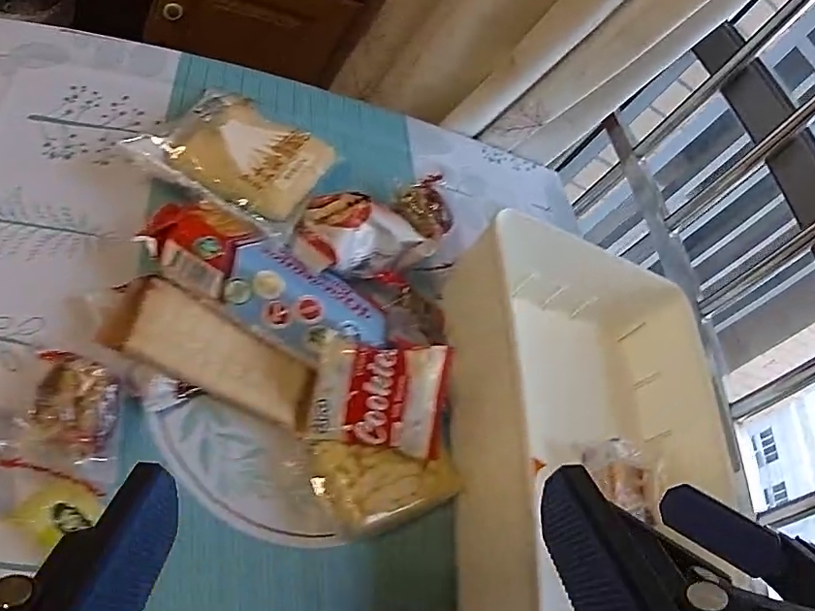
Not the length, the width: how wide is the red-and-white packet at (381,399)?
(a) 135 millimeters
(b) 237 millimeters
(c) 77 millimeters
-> c
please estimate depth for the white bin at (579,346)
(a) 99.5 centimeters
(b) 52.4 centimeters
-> b
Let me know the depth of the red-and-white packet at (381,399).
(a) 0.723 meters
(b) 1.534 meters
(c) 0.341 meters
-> c
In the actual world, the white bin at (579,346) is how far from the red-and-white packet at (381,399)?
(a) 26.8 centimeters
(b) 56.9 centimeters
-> a
